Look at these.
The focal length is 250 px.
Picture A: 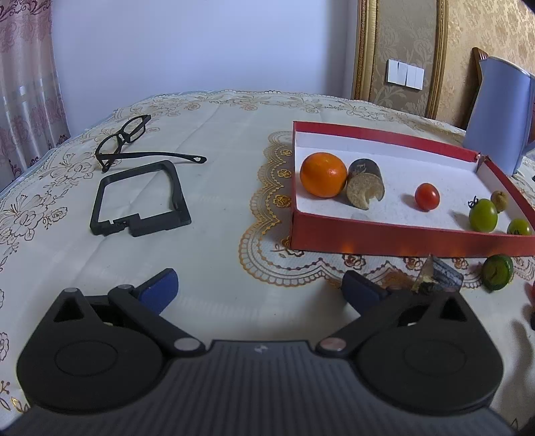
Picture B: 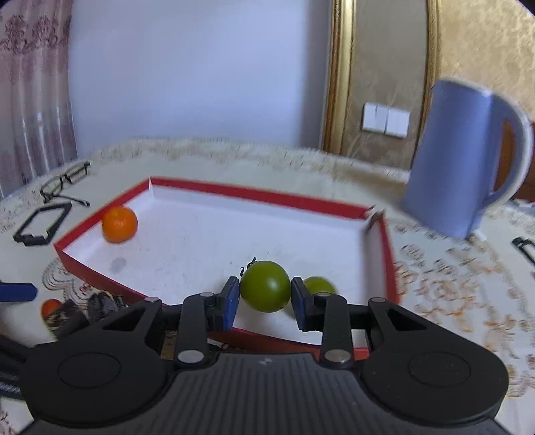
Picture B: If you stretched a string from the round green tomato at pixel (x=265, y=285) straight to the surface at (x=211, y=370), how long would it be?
About 8 cm, straight-line.
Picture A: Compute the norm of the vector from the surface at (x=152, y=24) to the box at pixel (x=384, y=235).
Roughly 99 cm in a straight line.
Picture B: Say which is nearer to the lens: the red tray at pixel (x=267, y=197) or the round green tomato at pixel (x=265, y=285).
Going with the round green tomato.
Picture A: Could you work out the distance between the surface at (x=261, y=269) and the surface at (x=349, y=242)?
Around 6 cm, point to point.
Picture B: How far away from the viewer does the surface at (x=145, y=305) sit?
Somewhere near 8 cm.
